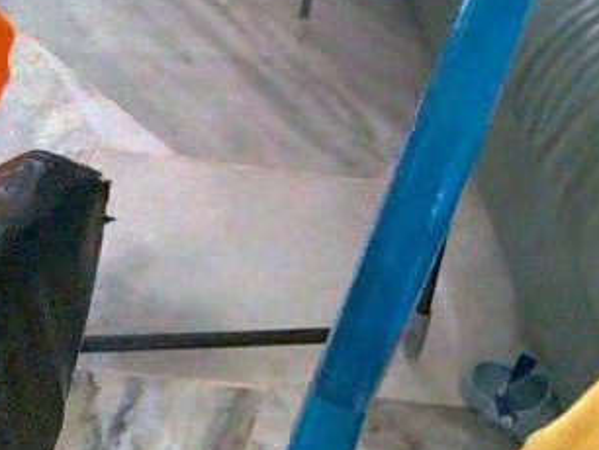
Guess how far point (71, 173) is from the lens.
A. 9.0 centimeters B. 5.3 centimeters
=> A.
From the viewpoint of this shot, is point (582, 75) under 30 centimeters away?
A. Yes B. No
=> B.
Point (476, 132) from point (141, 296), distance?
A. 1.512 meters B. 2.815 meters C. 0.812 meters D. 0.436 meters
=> C.
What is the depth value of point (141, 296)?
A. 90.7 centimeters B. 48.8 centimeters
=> A.
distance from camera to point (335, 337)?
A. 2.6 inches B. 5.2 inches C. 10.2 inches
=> B.
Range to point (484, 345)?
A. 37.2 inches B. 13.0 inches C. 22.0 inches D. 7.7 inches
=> A.
